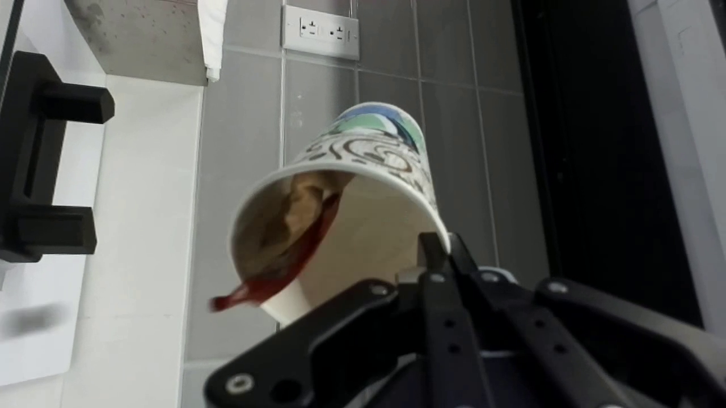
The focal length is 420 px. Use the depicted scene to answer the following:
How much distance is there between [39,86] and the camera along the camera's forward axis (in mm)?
286

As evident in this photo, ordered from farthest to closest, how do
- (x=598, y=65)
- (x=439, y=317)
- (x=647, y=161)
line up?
(x=598, y=65)
(x=647, y=161)
(x=439, y=317)

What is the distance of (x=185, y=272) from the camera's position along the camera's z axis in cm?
47.7

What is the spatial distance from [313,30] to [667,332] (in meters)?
0.600

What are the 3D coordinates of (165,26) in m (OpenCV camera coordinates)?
(-0.191, -0.172, 0.397)

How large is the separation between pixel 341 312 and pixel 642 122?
542mm

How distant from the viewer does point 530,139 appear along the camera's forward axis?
0.674m

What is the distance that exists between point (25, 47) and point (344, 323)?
33.3 centimetres

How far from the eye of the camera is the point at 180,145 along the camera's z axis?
504 mm

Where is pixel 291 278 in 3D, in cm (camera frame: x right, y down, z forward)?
(-3.4, 3.3, 19.1)

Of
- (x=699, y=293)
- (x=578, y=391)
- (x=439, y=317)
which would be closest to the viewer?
(x=578, y=391)

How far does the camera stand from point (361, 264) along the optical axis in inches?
8.34

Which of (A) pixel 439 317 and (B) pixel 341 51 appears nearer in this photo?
(A) pixel 439 317

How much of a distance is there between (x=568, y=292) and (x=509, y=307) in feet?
0.077

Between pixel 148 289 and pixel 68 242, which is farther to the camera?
pixel 148 289

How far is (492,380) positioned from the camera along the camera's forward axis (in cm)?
8.7

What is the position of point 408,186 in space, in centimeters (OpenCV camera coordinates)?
(1.5, -0.7, 14.8)

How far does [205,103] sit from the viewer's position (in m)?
0.533

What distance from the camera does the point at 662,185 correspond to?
0.482 metres

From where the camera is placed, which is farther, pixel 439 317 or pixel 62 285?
pixel 62 285

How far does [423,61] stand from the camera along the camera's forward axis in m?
0.651

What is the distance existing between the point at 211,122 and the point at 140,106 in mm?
80

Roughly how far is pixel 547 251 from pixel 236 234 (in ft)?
1.891
